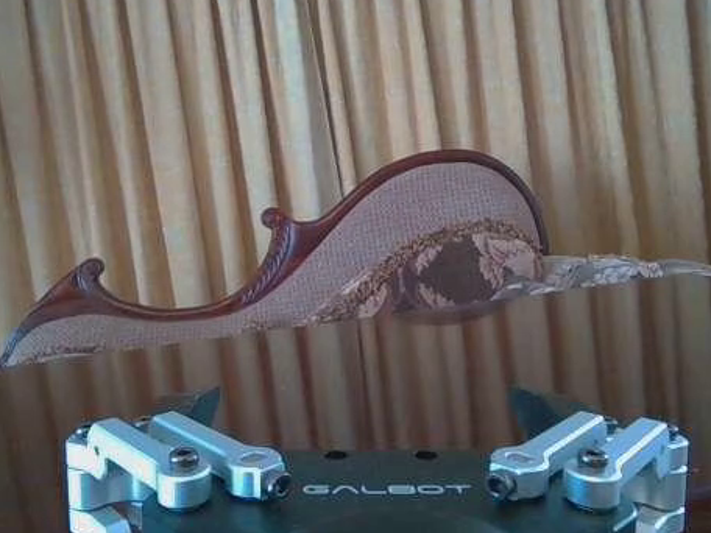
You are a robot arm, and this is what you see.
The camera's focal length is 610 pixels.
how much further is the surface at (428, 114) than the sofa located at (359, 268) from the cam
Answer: About 0.6 m.
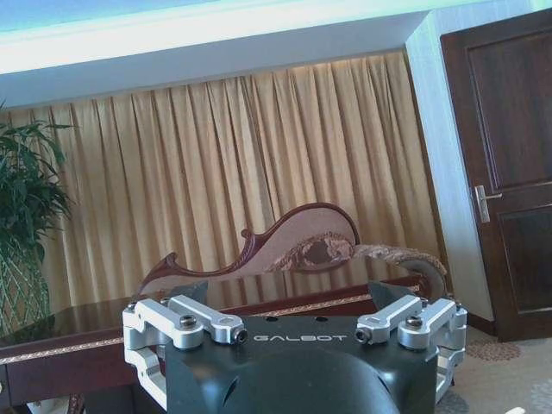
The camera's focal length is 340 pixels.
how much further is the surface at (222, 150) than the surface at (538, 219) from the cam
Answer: About 0.9 m.
